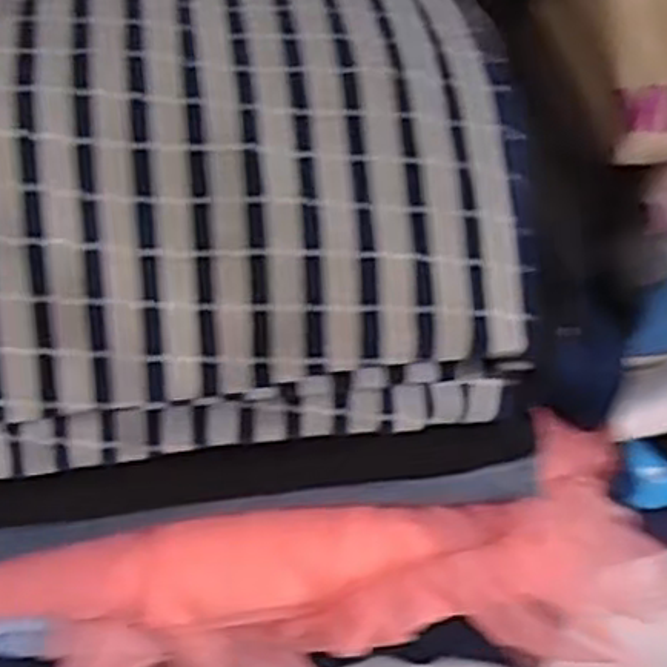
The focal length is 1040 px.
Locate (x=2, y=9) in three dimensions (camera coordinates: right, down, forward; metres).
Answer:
(-0.091, -0.087, 0.293)

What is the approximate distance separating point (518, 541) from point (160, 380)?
0.155 meters

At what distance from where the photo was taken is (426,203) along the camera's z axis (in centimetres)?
27.6

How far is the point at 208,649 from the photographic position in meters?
0.358

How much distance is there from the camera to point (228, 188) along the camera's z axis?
0.270 meters

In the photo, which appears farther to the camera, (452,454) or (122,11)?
(452,454)

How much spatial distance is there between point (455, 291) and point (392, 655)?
0.638 feet

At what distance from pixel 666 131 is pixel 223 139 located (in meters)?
0.158

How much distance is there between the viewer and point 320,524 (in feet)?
1.134

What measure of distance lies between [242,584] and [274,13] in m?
0.177

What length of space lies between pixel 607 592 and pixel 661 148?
170 mm

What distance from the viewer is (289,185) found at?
272 millimetres

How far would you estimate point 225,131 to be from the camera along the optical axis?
0.274 metres

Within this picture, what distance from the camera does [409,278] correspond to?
267 millimetres

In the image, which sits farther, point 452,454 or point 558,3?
point 558,3

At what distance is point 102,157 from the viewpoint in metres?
0.268

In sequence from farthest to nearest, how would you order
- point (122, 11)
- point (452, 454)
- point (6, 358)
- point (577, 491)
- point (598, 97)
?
point (577, 491) > point (598, 97) > point (452, 454) > point (122, 11) > point (6, 358)

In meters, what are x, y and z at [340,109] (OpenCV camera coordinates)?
(0.001, -0.057, 0.285)

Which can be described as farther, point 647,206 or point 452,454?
point 647,206

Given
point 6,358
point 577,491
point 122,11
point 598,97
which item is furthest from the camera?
point 577,491

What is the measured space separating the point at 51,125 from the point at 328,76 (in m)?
0.075

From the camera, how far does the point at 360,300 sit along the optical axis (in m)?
0.264

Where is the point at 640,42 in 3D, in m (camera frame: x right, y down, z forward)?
(0.100, -0.094, 0.371)
